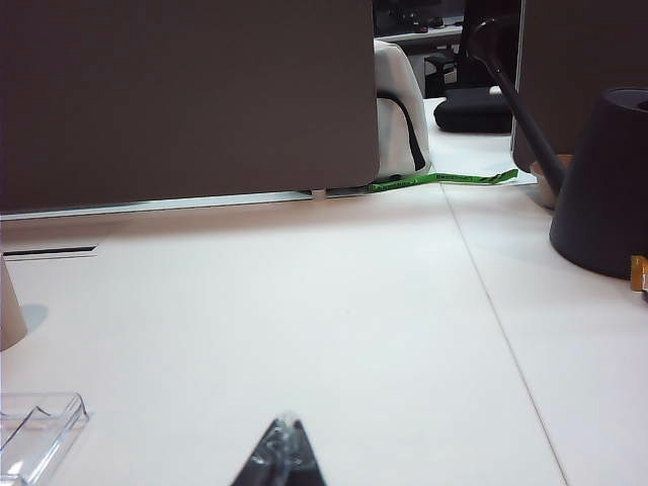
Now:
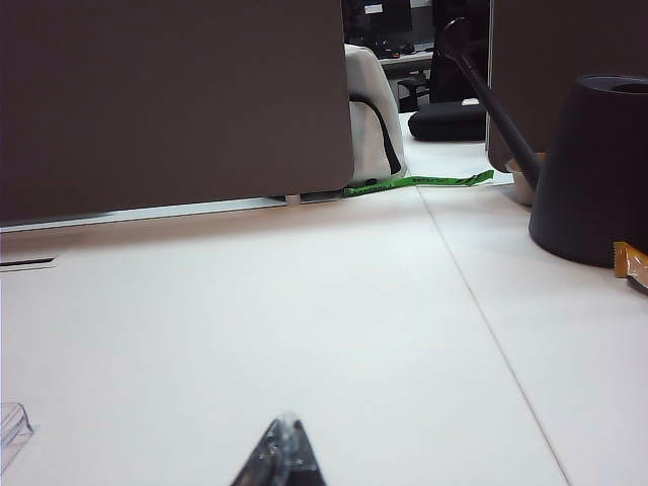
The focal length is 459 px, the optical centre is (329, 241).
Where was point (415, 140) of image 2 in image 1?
[441, 130]
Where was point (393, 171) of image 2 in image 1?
[417, 167]
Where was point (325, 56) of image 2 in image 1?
[354, 56]
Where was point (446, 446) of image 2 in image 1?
[459, 450]
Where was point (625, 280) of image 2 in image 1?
[640, 294]
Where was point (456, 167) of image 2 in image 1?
[480, 164]
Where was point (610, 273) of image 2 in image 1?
[625, 285]
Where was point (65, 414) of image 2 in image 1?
[116, 403]
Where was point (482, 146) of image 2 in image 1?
[507, 141]
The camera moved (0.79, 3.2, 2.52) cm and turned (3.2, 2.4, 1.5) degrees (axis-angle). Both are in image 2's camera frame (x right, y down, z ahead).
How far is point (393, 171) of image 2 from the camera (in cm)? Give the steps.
Same point in image 1: (417, 167)
Lens distortion: small
Corrected for the turn = (417, 167) rotated by (-3.2, -2.4, -1.5) degrees = (395, 192)
Shift in y = 192 - 171 = 21 px
Pixels from centre = 192 - 241 = -49 px
Depth = (focal length · move down - pixels from centre · move ahead) / shift = (459 · 3.2 - (-49) · 2.52) / 21 = (1468.8 - (-123.48)) / 21 = 1592.28 / 21 = 75.8 cm
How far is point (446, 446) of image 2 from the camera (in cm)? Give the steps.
Same point in image 1: (459, 450)
Lens distortion: small
Corrected for the turn = (459, 450) rotated by (-3.2, -2.4, -1.5) degrees = (448, 476)
Shift in y = 476 - 446 = 30 px
Pixels from centre = 476 - 241 = 235 px
Depth = (focal length · move down - pixels from centre · move ahead) / shift = (459 · 3.2 - 235 · 2.52) / 30 = (1468.8 - 592.2) / 30 = 876.6 / 30 = 29.2 cm
